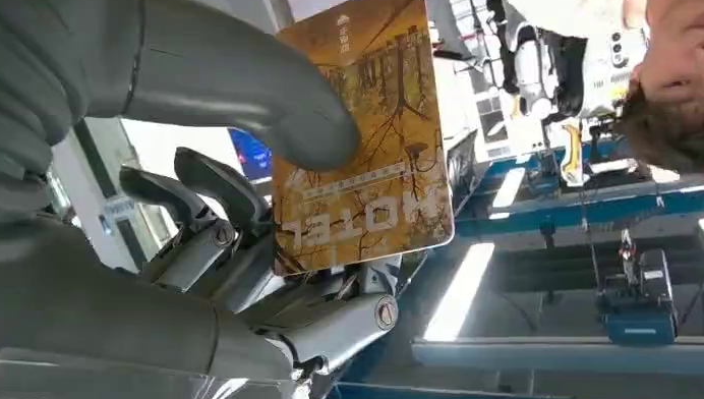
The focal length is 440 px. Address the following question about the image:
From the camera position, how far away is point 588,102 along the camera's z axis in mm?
1766

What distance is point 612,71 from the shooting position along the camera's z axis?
5.597 feet

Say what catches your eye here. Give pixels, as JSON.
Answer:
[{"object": "yellow-brown hotel card", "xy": [371, 140]}]

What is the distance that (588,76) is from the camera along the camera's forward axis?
1739mm

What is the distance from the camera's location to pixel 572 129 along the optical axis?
1863 millimetres
